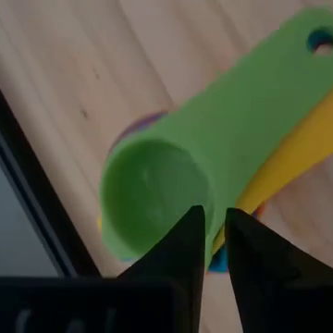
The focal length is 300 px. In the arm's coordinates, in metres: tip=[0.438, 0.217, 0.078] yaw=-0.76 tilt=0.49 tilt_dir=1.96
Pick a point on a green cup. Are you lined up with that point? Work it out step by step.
Green cup: at (173, 189)
Where the gripper would land: (269, 182)
Offset right in the picture ~ -0.034 m
Offset up in the picture ~ 0.004 m
Picture right, in the arm's axes = (cos(yaw), sin(yaw)) = (cos(-0.76), sin(-0.76)) = (0.725, -0.689)
Picture up, in the arm's axes = (-sin(yaw), cos(yaw)) = (0.689, 0.725)
Move = offset right * picture right + offset up * picture up = -0.034 * (0.725, -0.689) + 0.004 * (0.689, 0.725) = (-0.022, 0.026) m
Goal = tip + move = (0.438, 0.217) + (-0.022, 0.026) = (0.416, 0.243) m
Distance to move = sqrt((-0.022)**2 + 0.026**2) = 0.034 m
Lined up (within 0.02 m)? 0.034 >= 0.02, so no
